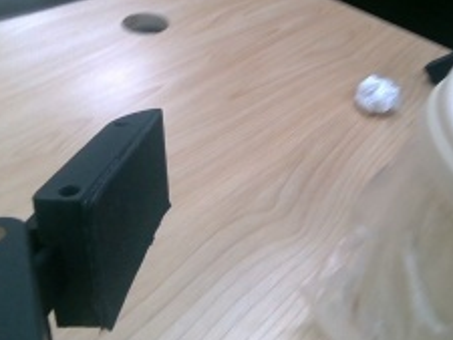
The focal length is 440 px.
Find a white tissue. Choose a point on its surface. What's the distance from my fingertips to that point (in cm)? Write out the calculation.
Where the fingertips would meet: pixel (313, 139), depth ≈ 11.4 cm
White tissue: pixel (377, 91), depth ≈ 40.4 cm
Forward = object depth − fingertip depth = 40.4 − 11.4 = 29.0 cm
Right of the fingertips ≈ 8.4 cm
Down from the fingertips ≈ -2.6 cm
Total distance = √(forward² + right² + down²) = √(29.0² + 8.4² + (-2.6)²) = 30.3 cm
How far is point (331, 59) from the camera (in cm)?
48.3
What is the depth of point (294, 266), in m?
0.274
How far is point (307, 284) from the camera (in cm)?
26.6
